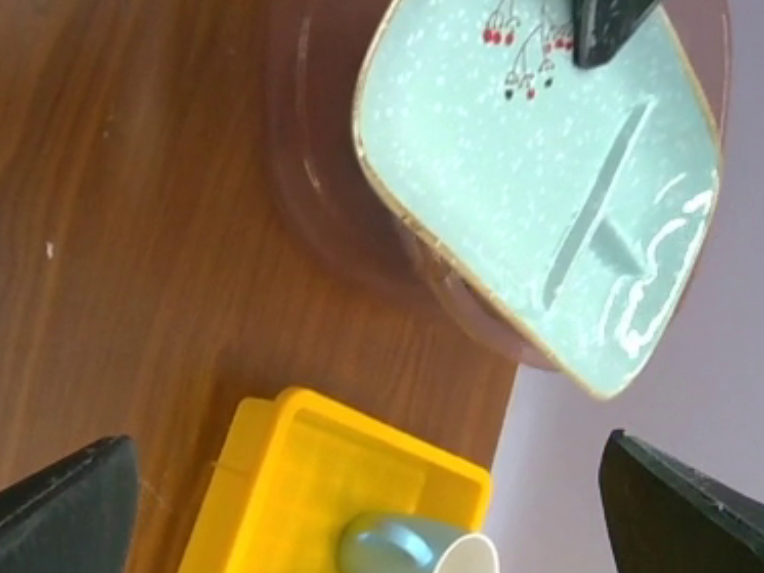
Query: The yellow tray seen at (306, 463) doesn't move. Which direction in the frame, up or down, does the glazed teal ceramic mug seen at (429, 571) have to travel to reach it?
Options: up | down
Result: up
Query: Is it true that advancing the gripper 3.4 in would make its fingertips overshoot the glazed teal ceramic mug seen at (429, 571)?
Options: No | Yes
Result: No
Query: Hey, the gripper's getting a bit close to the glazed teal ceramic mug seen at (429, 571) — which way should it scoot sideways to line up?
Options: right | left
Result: right
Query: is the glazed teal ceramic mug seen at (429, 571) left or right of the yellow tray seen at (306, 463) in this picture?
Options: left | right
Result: right
